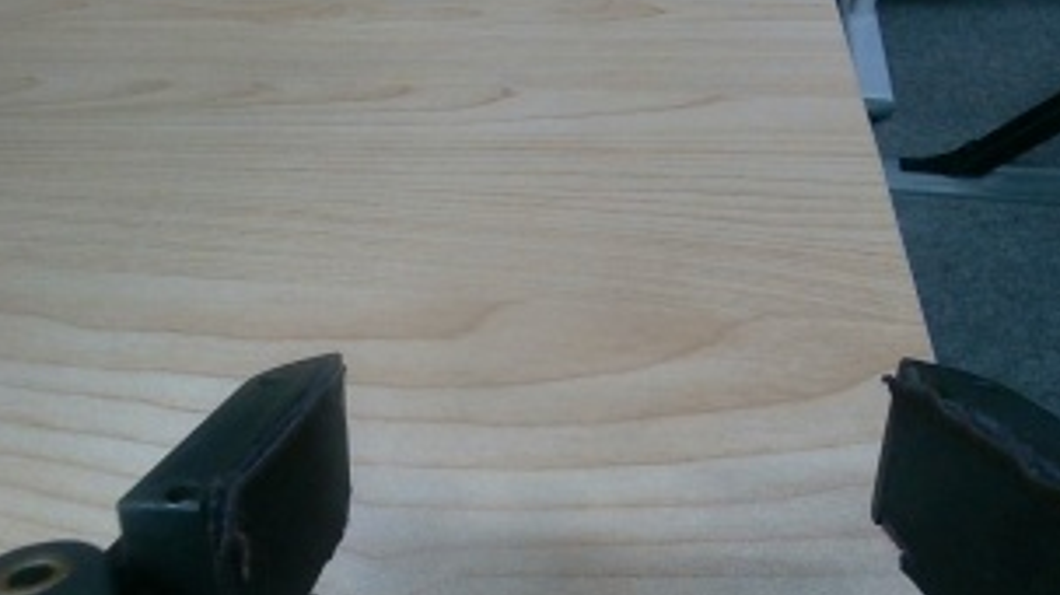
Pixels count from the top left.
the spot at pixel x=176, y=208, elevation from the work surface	0.0 centimetres
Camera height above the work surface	12.0 centimetres
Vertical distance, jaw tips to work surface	3.2 centimetres
